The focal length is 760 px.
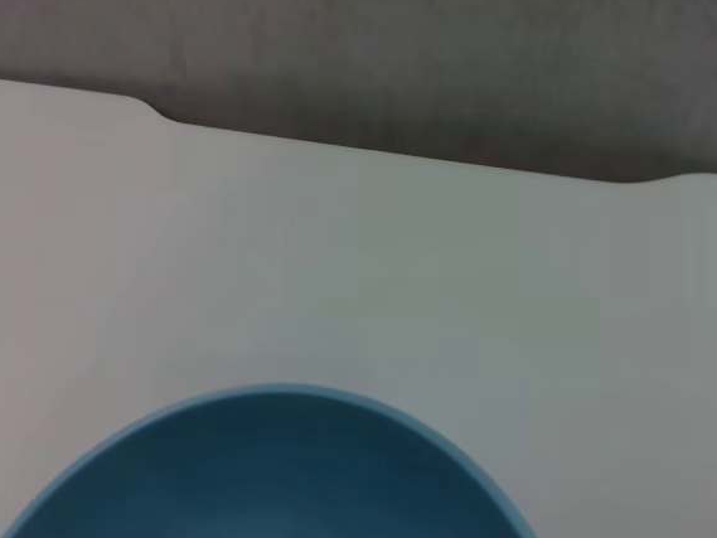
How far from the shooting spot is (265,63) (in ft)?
1.74

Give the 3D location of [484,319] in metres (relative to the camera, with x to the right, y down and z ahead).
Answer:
(0.065, 0.026, 0.391)

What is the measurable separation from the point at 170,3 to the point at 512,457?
37.5 cm

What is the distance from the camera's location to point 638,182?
1.640 feet

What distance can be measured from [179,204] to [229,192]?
3.2 centimetres

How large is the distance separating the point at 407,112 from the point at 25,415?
11.97 inches

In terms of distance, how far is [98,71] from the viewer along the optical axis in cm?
57.6

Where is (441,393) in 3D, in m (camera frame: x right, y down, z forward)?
(0.039, 0.058, 0.356)

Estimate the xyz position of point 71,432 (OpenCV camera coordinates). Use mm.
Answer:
(-131, 75, 351)

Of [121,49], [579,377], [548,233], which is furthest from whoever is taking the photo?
[121,49]

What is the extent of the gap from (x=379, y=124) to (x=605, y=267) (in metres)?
0.20

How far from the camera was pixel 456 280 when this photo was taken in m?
0.41

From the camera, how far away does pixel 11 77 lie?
0.60 meters

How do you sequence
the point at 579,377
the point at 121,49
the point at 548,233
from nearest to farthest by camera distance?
the point at 579,377 → the point at 548,233 → the point at 121,49

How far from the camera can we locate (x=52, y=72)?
1.938 feet

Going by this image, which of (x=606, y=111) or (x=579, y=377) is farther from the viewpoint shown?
(x=606, y=111)

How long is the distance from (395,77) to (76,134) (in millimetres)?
226

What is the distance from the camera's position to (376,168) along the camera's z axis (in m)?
0.49

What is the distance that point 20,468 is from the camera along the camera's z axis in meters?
0.34

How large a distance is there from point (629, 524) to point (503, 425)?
6.5 cm

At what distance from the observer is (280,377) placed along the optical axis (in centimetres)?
36.9

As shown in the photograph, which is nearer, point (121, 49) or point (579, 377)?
point (579, 377)
